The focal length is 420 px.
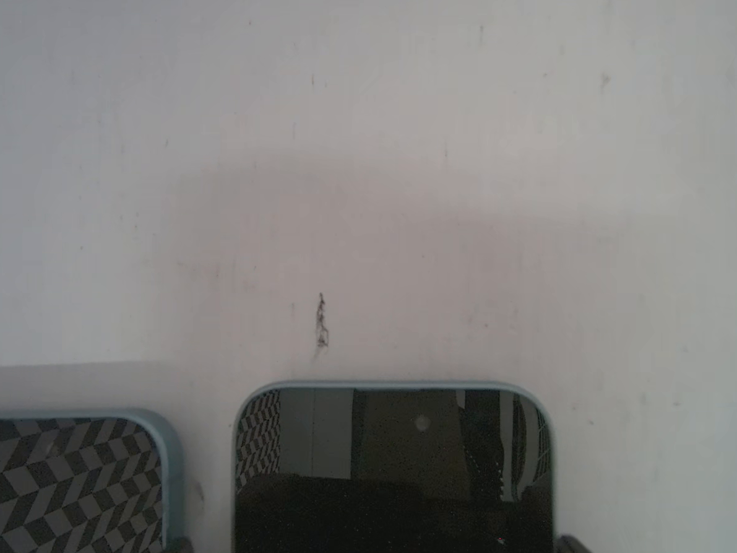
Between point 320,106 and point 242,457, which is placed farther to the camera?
point 320,106

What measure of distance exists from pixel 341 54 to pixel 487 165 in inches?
1.90

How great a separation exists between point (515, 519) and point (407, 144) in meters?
0.089

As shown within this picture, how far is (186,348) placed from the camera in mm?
108

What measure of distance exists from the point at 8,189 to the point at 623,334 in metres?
0.168

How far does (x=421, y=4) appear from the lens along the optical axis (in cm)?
12.0

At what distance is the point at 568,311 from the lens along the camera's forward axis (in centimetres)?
10.4

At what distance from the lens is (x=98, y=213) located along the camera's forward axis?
11.5 centimetres

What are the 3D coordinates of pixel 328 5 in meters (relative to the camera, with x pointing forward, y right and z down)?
(0.121, -0.011, -0.069)

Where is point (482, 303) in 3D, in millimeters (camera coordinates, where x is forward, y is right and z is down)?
(106, 29, 7)

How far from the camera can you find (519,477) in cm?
9.2

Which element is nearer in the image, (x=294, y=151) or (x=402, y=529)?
(x=402, y=529)

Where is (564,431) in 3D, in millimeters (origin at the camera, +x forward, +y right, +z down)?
(100, 48, 36)

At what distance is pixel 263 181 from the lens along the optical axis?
114 millimetres

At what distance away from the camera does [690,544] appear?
94 mm

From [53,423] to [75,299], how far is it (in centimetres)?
3.1

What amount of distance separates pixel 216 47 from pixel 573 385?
0.126 m

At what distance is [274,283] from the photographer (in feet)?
0.360

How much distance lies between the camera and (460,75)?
0.116 metres

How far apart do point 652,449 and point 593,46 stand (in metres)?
0.096
